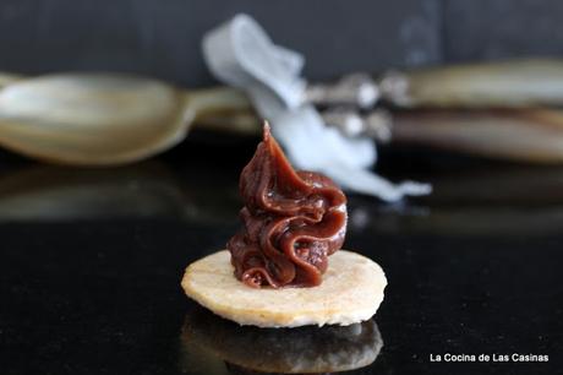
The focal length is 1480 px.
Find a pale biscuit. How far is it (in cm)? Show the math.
Location: (289, 304)
Edges: (184, 289), (382, 294)
Size in the image = sqrt((382 - 184)^2 + (294 - 289)^2) = 198 px
True size ≈ 4.8 cm
Depth = focal length * true size / size in the image = 1480 * 4.8 / 198 = 35.9 cm
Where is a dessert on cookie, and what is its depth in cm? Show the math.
Location: (288, 254)
Edges: (249, 163), (320, 325)
Size in the image = sqrt((320 - 249)^2 + (325 - 163)^2) = 177 px
True size ≈ 4.4 cm
Depth = focal length * true size / size in the image = 1480 * 4.4 / 177 = 36.8 cm
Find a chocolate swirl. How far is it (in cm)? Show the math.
Location: (285, 222)
Edges: (266, 124), (287, 284)
Size in the image = sqrt((287 - 266)^2 + (284 - 124)^2) = 161 px
True size ≈ 4.0 cm
Depth = focal length * true size / size in the image = 1480 * 4.0 / 161 = 36.8 cm
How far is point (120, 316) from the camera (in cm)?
37.0
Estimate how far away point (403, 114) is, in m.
0.549
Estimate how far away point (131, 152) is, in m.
0.535
